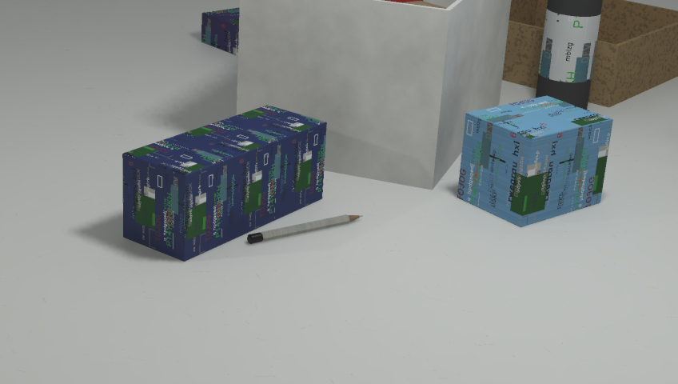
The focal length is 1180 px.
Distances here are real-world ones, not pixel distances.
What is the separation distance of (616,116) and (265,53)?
456mm

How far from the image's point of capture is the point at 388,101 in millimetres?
1085

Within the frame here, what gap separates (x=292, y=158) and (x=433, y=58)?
162mm

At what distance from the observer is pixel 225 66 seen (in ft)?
4.73

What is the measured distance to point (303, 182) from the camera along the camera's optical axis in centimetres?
103.1

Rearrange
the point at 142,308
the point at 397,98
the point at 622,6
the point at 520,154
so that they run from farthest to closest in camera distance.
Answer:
the point at 622,6 > the point at 397,98 > the point at 520,154 > the point at 142,308

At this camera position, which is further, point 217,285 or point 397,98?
point 397,98

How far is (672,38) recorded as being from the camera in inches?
57.95

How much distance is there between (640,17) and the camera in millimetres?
1575

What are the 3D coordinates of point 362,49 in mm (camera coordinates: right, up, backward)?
(21, 130, -1076)

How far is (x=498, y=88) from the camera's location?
1342 mm

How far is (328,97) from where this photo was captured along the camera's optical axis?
1.10m

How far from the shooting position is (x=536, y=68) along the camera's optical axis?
142.5 centimetres

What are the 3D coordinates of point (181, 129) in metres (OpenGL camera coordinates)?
(-0.162, 0.065, -1.217)

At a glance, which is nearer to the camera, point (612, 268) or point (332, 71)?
point (612, 268)

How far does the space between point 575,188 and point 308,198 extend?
240 mm

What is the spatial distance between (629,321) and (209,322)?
31.0cm
